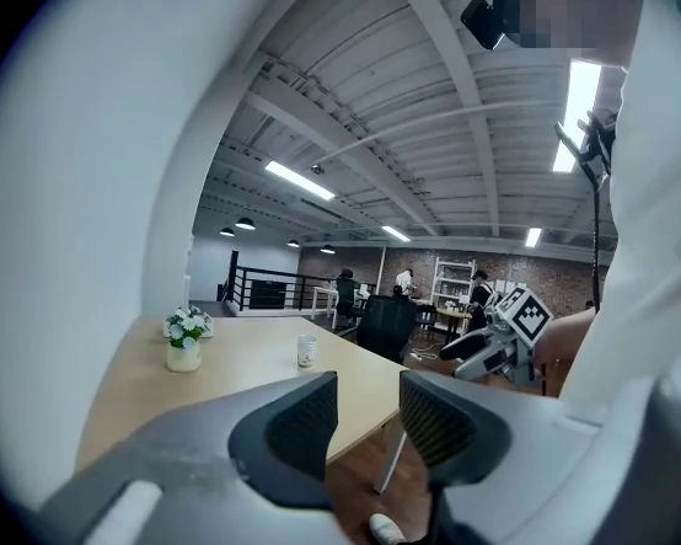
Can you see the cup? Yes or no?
Yes.
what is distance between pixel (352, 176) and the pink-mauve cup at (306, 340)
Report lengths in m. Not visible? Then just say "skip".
skip
